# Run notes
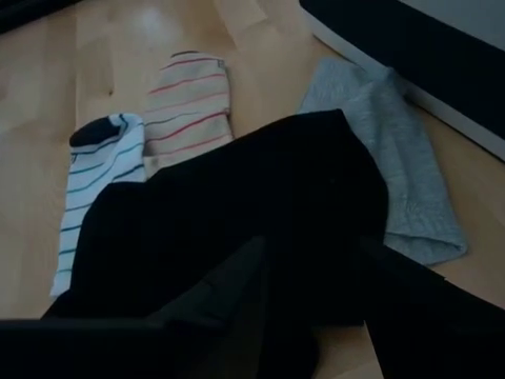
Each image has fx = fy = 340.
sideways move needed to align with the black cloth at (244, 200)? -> 29 mm to the left, more or less.
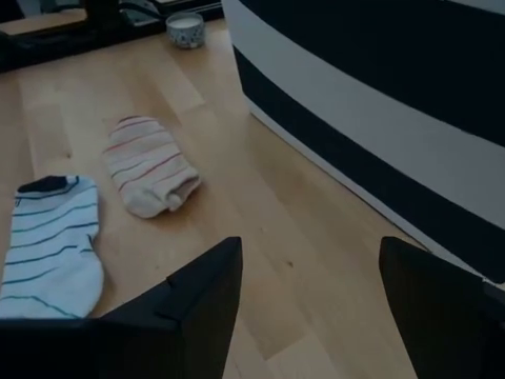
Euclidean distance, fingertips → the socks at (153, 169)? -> Something like 273 mm.
